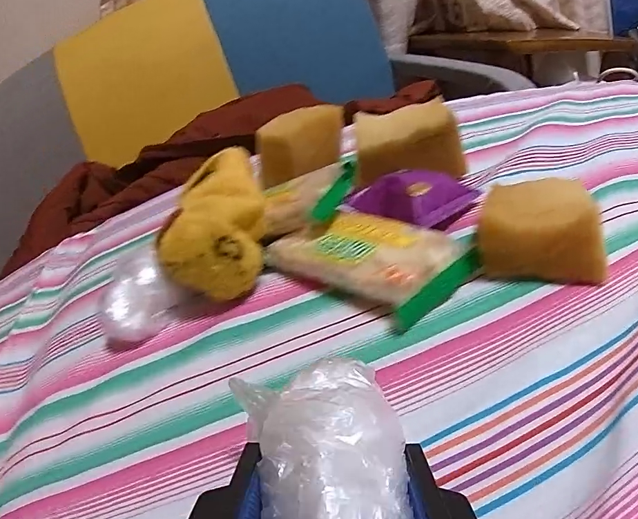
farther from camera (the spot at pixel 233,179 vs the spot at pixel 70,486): The spot at pixel 233,179
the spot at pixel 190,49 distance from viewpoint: 0.850 m
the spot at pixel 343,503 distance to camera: 0.079 m
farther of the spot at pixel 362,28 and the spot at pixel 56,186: The spot at pixel 362,28
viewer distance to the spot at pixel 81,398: 0.187 m
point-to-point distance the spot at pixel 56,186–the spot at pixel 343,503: 0.663 m
